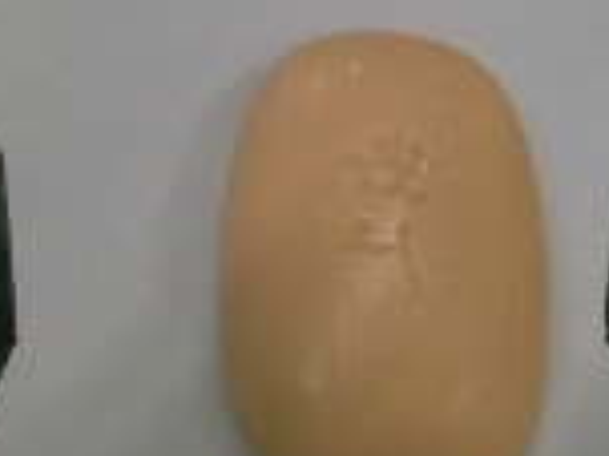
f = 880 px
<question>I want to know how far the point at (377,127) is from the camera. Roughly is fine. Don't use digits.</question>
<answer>six inches</answer>
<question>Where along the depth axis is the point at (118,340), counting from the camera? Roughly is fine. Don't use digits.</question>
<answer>seven inches</answer>
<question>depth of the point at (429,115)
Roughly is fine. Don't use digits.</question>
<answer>six inches</answer>
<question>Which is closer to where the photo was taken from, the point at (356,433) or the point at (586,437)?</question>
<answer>the point at (356,433)</answer>
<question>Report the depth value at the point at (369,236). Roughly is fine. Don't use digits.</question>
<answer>six inches</answer>
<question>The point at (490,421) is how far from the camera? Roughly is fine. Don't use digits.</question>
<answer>six inches</answer>
